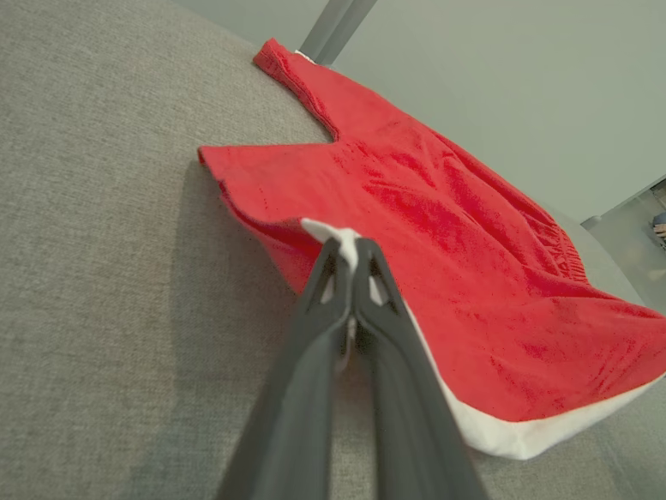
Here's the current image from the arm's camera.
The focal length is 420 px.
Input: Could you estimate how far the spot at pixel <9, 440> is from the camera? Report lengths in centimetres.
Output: About 10.7 cm.
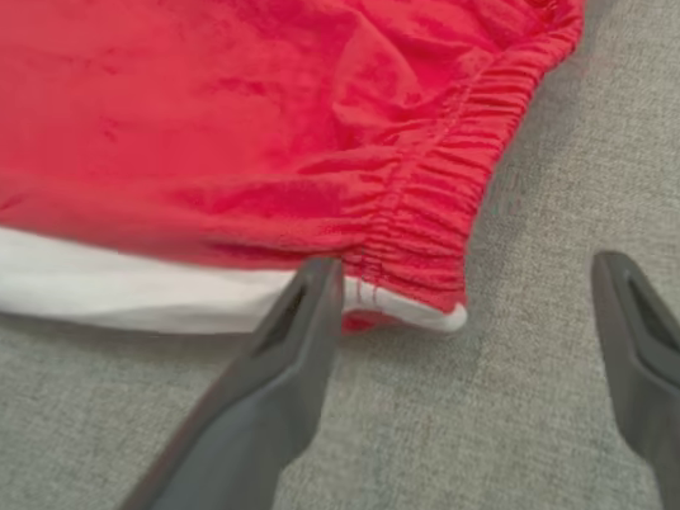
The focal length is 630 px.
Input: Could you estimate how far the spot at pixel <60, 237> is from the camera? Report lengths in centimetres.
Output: About 16.9 cm.
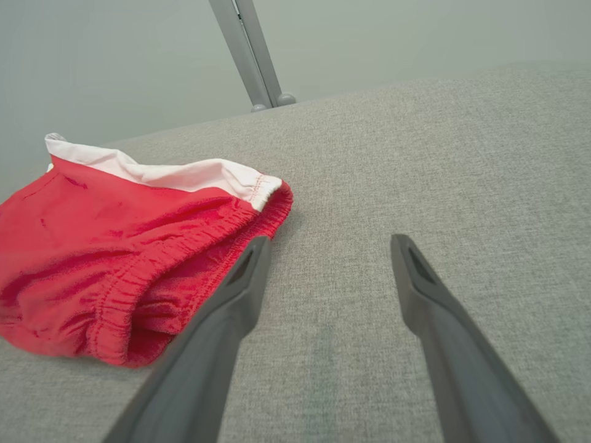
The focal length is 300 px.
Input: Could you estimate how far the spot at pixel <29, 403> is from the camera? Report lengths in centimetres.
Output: About 15.8 cm.
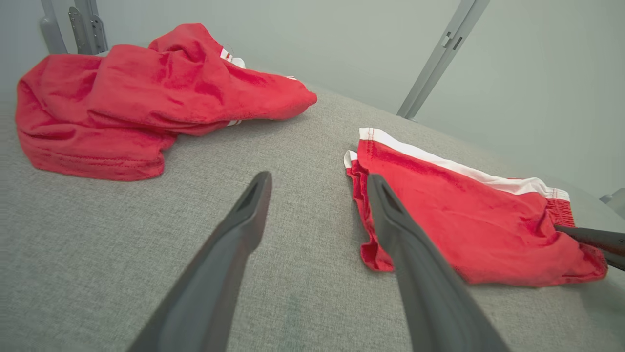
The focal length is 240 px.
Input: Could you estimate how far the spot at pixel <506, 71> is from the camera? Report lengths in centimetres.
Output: About 62.9 cm.
